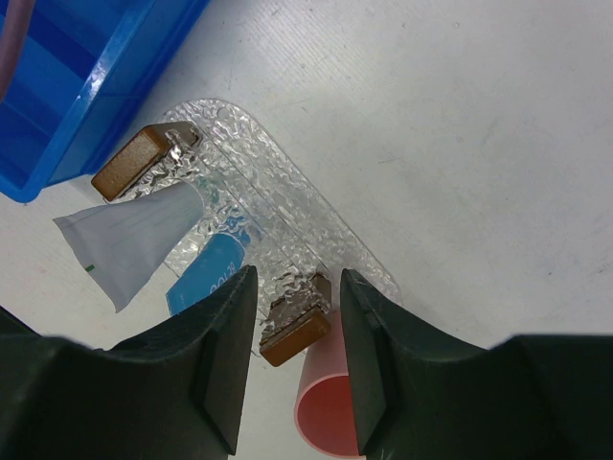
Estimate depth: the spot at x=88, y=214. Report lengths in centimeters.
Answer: Estimated at 17.6 centimeters.
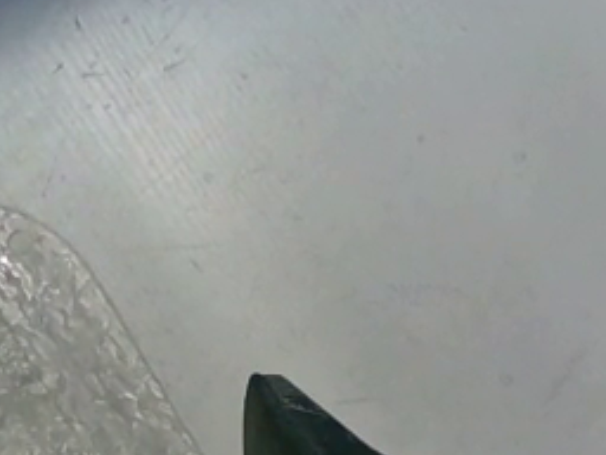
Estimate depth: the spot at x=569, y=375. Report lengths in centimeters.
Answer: Estimated at 38.7 centimeters.
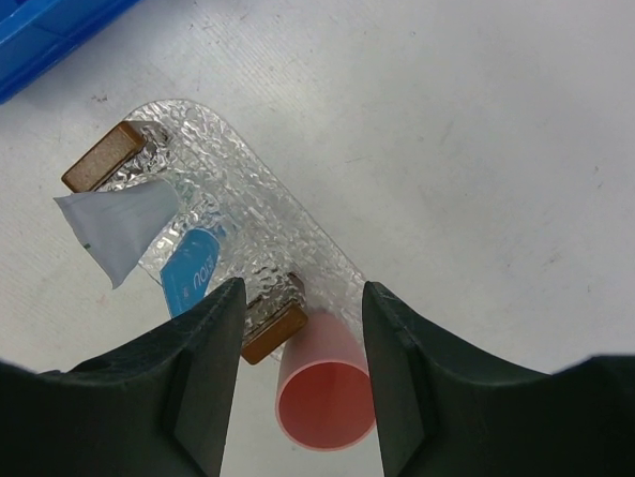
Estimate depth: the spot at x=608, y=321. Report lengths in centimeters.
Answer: Estimated at 43.9 centimeters.
